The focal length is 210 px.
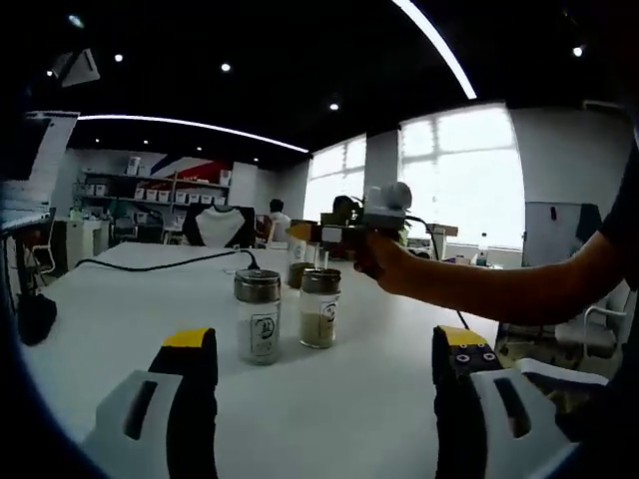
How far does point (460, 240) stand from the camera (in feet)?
6.720

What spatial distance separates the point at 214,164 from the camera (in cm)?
456.0

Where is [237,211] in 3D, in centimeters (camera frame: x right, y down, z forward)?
(-55.7, -17.0, 122.0)

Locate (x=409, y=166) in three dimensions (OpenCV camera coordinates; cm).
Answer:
(115.7, -100.1, 262.7)

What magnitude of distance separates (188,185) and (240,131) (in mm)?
2057

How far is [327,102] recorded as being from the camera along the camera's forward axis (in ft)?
9.115

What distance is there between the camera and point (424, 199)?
8.034 feet

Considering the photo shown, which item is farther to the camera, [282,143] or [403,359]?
[282,143]

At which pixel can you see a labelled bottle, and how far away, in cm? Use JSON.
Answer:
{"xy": [258, 317], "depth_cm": 16.6}

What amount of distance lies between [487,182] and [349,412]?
100.60 inches

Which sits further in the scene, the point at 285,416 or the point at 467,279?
the point at 467,279

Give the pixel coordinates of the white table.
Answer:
(120,299)

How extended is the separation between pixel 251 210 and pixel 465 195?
2.247 m

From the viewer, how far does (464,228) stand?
79.43 inches

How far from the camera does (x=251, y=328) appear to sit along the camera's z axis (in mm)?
165

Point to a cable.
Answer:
(144,269)

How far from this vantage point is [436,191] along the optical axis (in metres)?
2.313

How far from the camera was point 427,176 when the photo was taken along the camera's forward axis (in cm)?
240.8

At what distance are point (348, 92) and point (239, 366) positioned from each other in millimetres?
3228

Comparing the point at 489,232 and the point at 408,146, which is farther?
the point at 408,146
